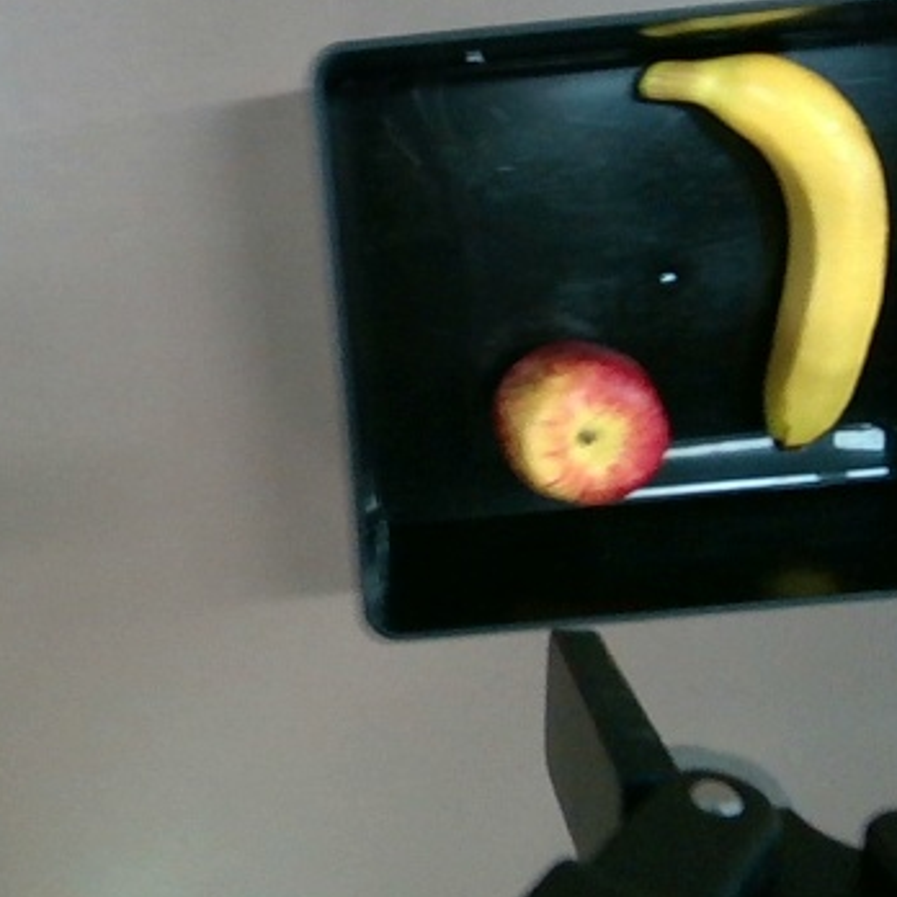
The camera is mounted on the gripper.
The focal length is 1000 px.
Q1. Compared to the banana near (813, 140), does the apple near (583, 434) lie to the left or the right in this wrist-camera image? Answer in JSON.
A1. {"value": "left"}

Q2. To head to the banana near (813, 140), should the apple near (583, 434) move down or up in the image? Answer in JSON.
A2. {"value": "up"}

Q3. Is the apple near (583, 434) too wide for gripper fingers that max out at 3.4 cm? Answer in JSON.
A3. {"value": true}

